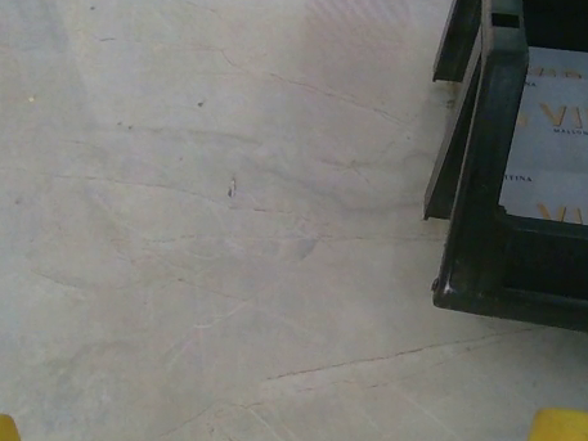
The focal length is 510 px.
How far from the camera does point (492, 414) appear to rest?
0.487ft

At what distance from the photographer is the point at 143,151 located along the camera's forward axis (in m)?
0.22

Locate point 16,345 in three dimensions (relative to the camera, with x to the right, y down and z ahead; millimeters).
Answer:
(-90, 41, 157)

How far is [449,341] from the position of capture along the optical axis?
164 mm

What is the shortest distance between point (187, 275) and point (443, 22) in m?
0.22

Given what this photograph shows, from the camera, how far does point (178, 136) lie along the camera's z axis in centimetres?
22.6

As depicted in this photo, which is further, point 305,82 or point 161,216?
point 305,82

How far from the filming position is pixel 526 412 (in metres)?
0.15

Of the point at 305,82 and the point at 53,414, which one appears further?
the point at 305,82

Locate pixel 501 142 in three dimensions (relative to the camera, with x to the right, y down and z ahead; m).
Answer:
(0.053, -0.020, 0.133)

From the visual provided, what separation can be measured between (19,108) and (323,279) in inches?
6.74

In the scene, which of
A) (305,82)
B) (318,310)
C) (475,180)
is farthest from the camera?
(305,82)

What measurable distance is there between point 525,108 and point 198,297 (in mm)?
159

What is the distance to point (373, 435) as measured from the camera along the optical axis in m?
0.14

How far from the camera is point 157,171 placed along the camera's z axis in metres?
0.21

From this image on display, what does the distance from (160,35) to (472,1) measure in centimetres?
16.3

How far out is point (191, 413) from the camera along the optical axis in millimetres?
145

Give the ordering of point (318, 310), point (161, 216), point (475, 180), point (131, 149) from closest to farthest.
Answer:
point (475, 180) < point (318, 310) < point (161, 216) < point (131, 149)

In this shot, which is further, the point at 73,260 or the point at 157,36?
the point at 157,36

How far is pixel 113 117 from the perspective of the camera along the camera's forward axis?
235 mm

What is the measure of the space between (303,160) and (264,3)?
141 mm

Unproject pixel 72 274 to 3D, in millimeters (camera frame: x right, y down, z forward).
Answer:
(-79, 19, 176)

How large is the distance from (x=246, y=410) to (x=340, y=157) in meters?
0.12
